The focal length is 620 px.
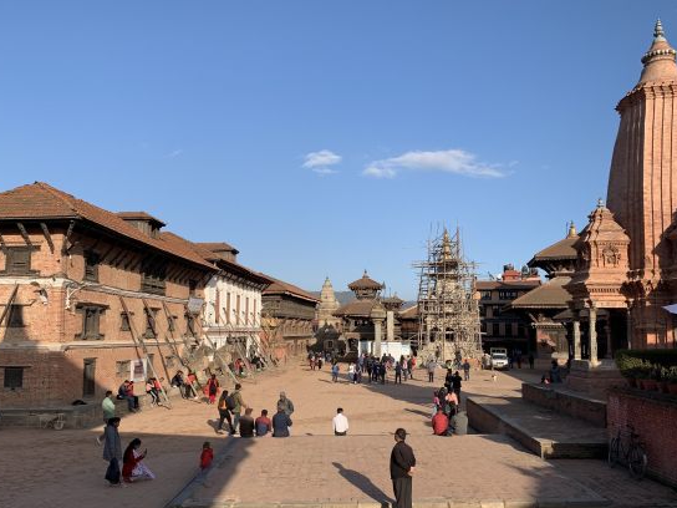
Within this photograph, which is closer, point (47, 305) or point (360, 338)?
point (47, 305)

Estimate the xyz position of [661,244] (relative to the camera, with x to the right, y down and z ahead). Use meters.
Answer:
(12.56, -0.36, 23.53)

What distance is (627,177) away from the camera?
24.7 m

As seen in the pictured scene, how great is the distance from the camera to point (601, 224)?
2411cm

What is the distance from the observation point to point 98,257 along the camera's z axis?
25.2 m

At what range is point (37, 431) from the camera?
2030 cm

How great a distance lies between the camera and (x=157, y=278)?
104 feet

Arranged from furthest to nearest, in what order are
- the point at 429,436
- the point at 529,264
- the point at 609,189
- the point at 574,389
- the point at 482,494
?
the point at 529,264 > the point at 609,189 > the point at 574,389 > the point at 429,436 > the point at 482,494

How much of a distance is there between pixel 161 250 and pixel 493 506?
883 inches

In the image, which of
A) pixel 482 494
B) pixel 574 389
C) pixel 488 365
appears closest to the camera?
pixel 482 494

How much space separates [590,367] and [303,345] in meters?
49.1

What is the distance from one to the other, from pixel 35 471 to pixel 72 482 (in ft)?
5.85

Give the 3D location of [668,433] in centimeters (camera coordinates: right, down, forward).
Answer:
(632, 344, 1158)

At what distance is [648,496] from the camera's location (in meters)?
11.0

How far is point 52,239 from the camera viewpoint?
22398mm

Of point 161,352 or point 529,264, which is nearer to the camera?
point 161,352

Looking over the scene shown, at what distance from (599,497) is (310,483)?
17.0 ft

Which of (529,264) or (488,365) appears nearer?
(488,365)

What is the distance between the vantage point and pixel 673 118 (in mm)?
23593

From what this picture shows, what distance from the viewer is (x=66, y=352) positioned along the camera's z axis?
22380 mm

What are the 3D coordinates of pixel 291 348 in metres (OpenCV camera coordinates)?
(-4.71, 9.54, 62.67)

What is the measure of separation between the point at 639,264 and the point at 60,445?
69.8 ft

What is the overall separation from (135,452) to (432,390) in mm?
20342
